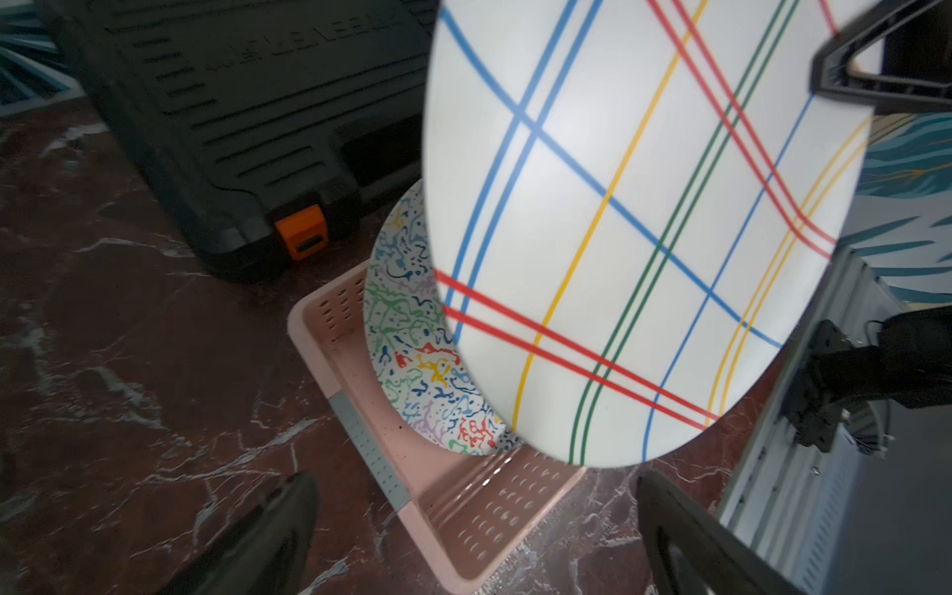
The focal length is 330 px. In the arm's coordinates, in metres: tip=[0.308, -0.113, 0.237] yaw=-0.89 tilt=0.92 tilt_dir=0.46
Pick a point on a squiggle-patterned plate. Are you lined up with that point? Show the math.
Squiggle-patterned plate: at (431, 391)
Where the gripper would land if lowered vertically: (403, 465)
Gap right in the picture ≈ 0.015 m
Gap up in the picture ≈ 0.053 m
Picture right, in the arm's axes = (cos(yaw), sin(yaw)) = (cos(-0.89), sin(-0.89)) = (0.629, -0.777)
Picture up, in the arm's axes = (-sin(yaw), cos(yaw)) = (0.777, 0.629)
Move = gap right × picture right + gap up × picture up = 0.015 × (0.629, -0.777) + 0.053 × (0.777, 0.629) = (0.051, 0.022) m
Goal = tip + move = (0.308, -0.113) + (0.051, 0.022) = (0.359, -0.091) m
Length of the move = √(0.051² + 0.022²) = 0.056 m
Lined up (within 0.02 m)? 0.056 ≥ 0.02, so no
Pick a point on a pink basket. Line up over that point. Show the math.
Pink basket: at (471, 505)
Where the gripper would land if lowered vertically: (403, 465)
Gap right in the picture ≈ 0.060 m
Gap up in the picture ≈ -0.029 m
Picture right, in the arm's axes = (cos(yaw), sin(yaw)) = (cos(-0.89), sin(-0.89)) = (0.629, -0.777)
Picture up, in the arm's axes = (-sin(yaw), cos(yaw)) = (0.777, 0.629)
Move = gap right × picture right + gap up × picture up = 0.060 × (0.629, -0.777) + (-0.029) × (0.777, 0.629) = (0.015, -0.065) m
Goal = tip + move = (0.308, -0.113) + (0.015, -0.065) = (0.323, -0.178) m
Length of the move = √(0.015² + (-0.065)²) = 0.067 m
Already lined up (within 0.02 m)? 0.067 ≥ 0.02, so no
